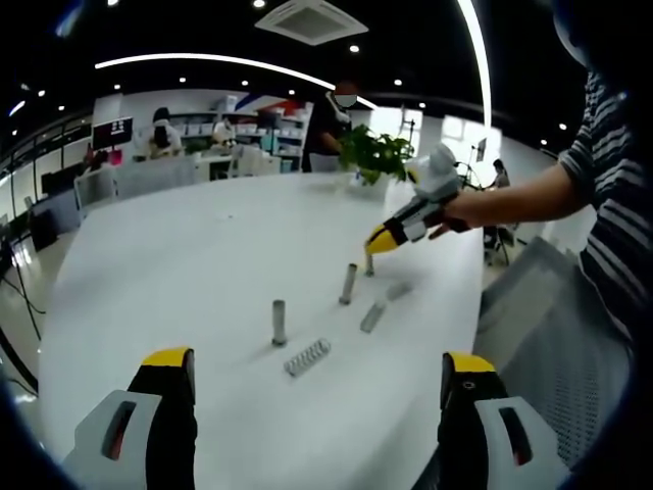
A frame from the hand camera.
Is pixel (323, 131) nearer the camera than pixel (215, 99), or is it the reverse?
1) pixel (323, 131) 2) pixel (215, 99)
-> 1
Camera-to-pixel (300, 133) range?
1) 16.1 ft 2) 50.8 ft 3) 28.6 ft
-> 1
Tell me the distance from the camera to pixel (423, 164).
1) 1.3 ft 2) 0.9 ft
-> 2
Tell me how far into the scene pixel (394, 105) sits, measured from the camera.
1) 13.9 ft 2) 23.1 ft
-> 1
What depth does the camera see pixel (448, 299) at?
1) 0.5 ft 2) 0.2 ft 3) 1.0 ft 4) 2.1 ft
-> 3
